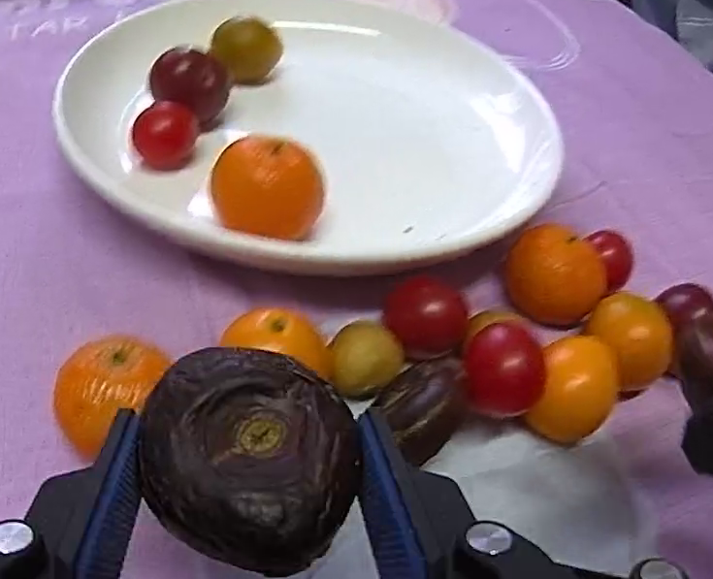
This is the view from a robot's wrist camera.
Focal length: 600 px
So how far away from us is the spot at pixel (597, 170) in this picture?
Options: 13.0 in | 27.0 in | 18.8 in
13.0 in
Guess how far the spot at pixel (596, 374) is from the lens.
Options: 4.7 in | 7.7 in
7.7 in
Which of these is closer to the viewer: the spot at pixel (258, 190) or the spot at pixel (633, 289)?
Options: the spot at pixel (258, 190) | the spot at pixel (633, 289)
the spot at pixel (258, 190)
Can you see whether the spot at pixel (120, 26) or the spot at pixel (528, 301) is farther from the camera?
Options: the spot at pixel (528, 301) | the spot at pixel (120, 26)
the spot at pixel (120, 26)
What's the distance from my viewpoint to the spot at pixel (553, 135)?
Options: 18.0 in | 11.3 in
11.3 in
